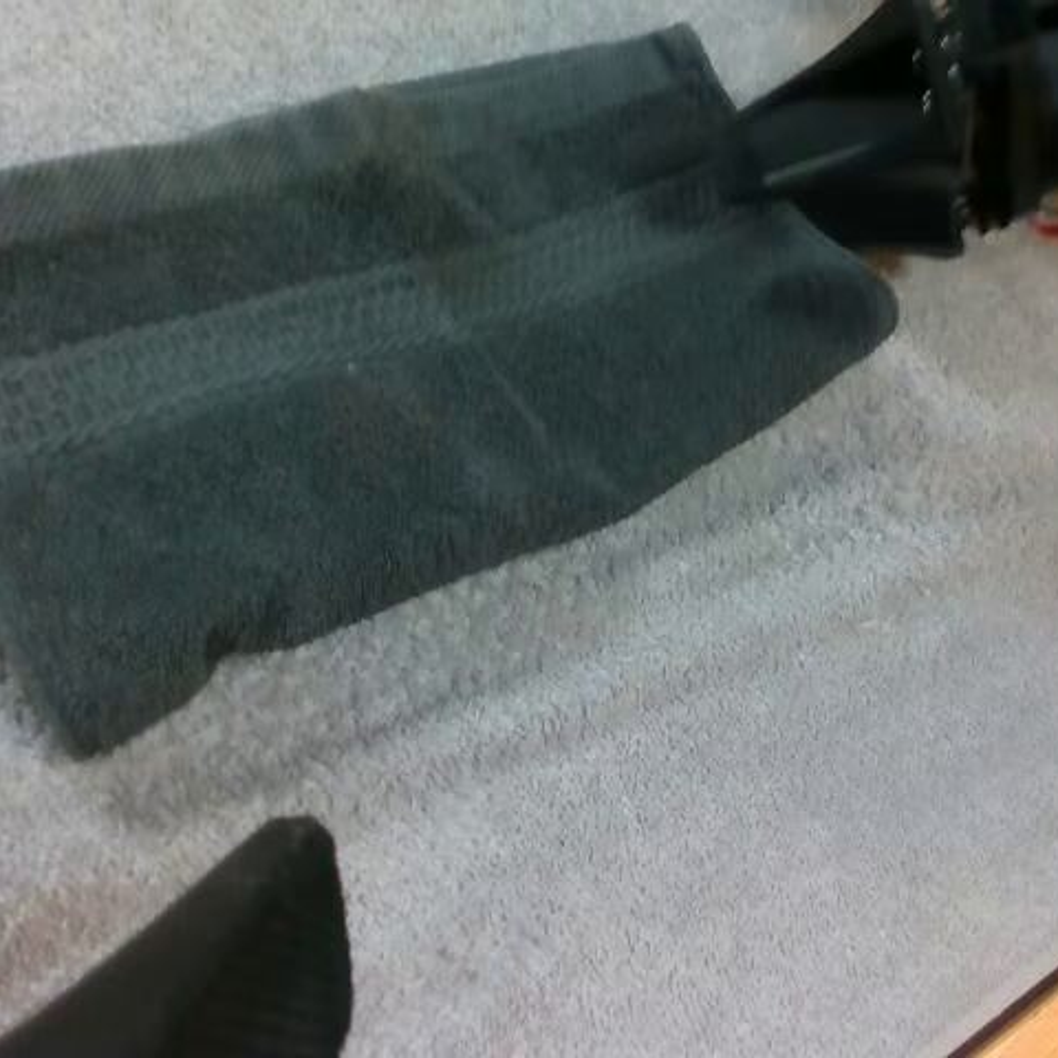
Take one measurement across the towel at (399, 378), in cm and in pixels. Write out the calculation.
Physical size ≈ 14.5 cm
Edge pixels: (278, 110), (485, 568)
Apparent size = √((485 - 278)² + (568 - 110)²) = 503 px
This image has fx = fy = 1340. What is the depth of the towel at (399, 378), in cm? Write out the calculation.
Distance = focal length · physical size / apparent size = 1340 · 14.5 / 503 = 38.6 cm
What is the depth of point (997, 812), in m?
0.447
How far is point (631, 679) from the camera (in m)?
0.392
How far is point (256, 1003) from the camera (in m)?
0.081
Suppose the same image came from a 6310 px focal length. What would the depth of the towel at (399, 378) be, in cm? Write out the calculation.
Distance = focal length · physical size / apparent size = 6310 · 14.5 / 503 = 181.9 cm
